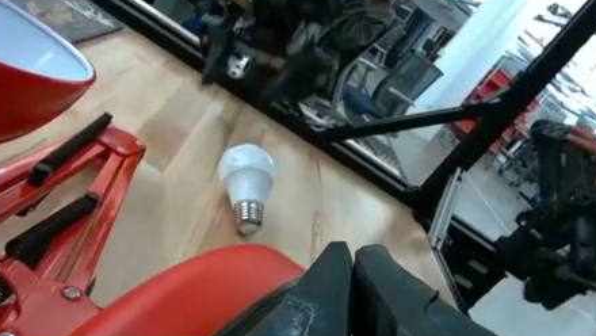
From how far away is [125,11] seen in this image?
0.680m

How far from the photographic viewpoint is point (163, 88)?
0.569 metres

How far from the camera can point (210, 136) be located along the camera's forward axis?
21.33 inches

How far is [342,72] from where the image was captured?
52.7cm

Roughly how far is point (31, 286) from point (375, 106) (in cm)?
379.2

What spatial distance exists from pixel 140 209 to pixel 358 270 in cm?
30.1

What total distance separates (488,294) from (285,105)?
56.8 cm

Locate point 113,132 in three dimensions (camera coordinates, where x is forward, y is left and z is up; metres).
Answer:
(0.365, 0.151, 0.029)

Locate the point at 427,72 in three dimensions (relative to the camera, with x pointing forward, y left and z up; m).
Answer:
(3.854, -1.139, 0.837)

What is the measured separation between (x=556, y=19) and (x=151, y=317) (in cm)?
533.7

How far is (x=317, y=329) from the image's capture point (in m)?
0.062

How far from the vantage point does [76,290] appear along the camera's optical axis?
191 millimetres

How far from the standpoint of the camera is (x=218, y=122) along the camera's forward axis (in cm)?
58.8

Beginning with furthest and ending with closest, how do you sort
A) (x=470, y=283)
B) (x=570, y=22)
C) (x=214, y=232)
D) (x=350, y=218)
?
(x=470, y=283) > (x=570, y=22) > (x=350, y=218) > (x=214, y=232)

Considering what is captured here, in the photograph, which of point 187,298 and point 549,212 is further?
point 549,212

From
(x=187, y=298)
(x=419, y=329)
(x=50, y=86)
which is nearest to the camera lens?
(x=419, y=329)

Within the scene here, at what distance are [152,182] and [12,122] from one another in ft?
0.766

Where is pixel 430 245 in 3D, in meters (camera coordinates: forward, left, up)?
(0.694, -0.212, -0.125)

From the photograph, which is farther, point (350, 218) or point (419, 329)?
point (350, 218)

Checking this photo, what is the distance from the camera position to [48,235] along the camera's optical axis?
221mm

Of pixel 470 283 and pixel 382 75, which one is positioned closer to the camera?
pixel 470 283

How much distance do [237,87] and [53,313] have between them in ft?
1.882

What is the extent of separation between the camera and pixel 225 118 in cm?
61.4
